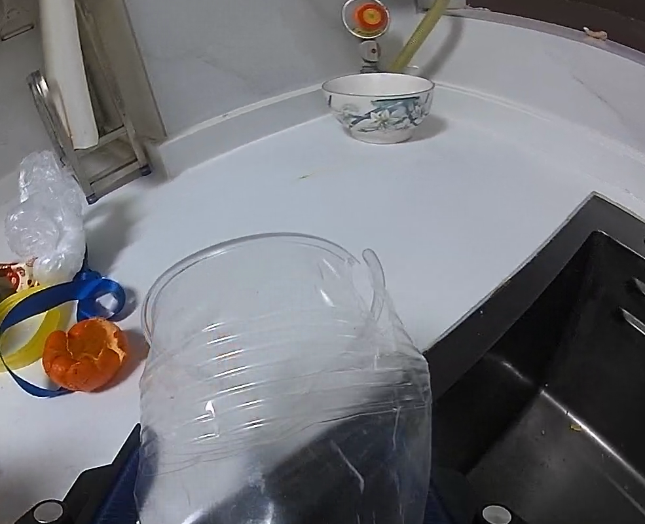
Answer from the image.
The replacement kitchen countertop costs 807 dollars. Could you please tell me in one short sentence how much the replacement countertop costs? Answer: The replacement countertop costs 807 dollars.
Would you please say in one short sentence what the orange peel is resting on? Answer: The orange peel is on the white countertop.
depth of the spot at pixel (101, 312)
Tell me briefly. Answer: Estimated at 22.8 centimetres.
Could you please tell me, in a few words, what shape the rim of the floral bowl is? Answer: Round, like a circle
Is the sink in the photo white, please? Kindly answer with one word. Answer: No
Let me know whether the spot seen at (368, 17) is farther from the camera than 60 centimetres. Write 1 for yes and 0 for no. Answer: 0
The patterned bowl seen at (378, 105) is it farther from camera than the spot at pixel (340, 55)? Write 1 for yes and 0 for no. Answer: 0
